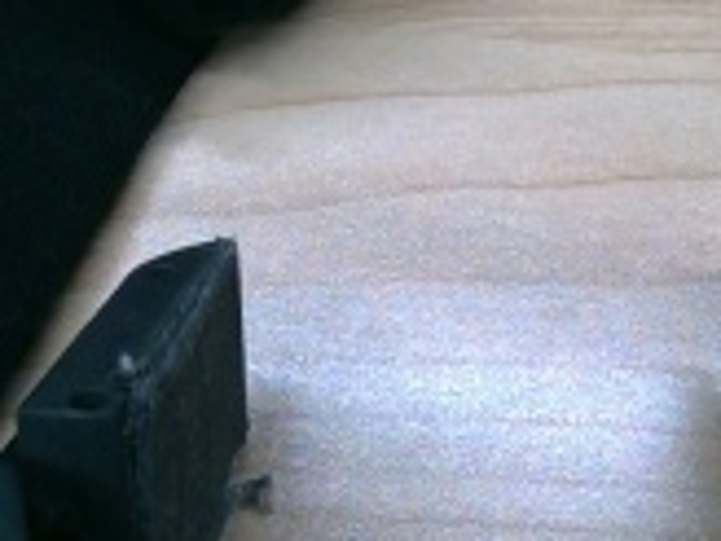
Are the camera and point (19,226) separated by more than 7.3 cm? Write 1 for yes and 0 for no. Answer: 1
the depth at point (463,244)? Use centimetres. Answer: Its depth is about 11.7 cm.
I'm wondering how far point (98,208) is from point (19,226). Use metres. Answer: I get 0.010 m.
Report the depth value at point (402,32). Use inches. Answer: 5.3 in or so.
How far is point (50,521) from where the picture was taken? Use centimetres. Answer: Its depth is about 6.7 cm.
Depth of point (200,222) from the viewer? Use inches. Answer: The camera is 4.8 in from point (200,222).
